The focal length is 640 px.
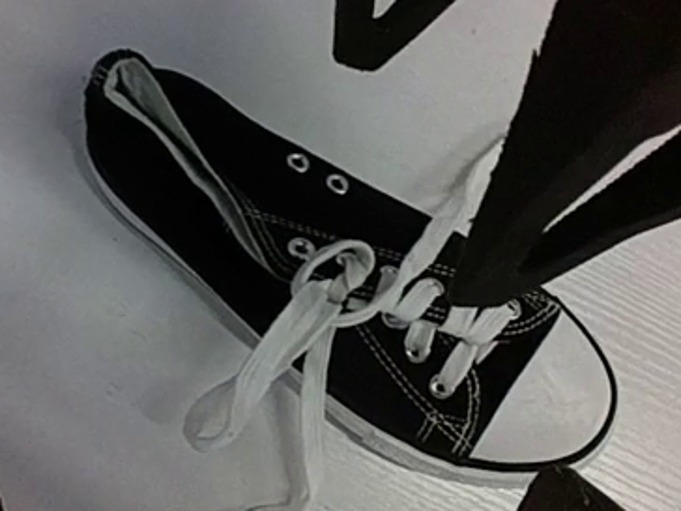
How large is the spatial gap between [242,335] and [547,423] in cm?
12.8

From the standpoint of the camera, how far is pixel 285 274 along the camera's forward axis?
0.692ft

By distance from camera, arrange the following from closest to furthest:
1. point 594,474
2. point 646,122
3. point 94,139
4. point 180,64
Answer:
point 646,122
point 94,139
point 594,474
point 180,64

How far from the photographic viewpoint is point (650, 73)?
0.08 metres

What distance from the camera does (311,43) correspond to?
0.968ft

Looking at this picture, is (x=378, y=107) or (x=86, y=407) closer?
(x=86, y=407)

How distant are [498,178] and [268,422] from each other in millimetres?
176

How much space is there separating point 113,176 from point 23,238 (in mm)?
58

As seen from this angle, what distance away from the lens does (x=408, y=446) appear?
0.778ft

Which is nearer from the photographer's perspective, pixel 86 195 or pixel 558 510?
pixel 558 510

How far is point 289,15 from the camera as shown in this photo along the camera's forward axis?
0.974ft

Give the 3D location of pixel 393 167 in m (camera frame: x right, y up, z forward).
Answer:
(0.024, 0.040, 0.288)

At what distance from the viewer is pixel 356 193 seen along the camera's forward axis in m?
0.25

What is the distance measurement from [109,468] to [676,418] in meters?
0.26

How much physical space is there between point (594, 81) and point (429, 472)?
0.636ft

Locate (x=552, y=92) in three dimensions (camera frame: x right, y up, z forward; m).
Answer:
(0.033, 0.024, 0.091)

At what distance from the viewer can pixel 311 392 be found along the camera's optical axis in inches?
9.35

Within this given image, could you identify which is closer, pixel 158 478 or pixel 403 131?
pixel 158 478

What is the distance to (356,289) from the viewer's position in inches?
8.51

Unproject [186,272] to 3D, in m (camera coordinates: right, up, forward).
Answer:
(-0.065, -0.008, 0.264)

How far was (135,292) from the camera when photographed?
260 millimetres

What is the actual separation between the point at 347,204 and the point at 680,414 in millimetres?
199

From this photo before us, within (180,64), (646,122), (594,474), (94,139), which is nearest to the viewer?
(646,122)
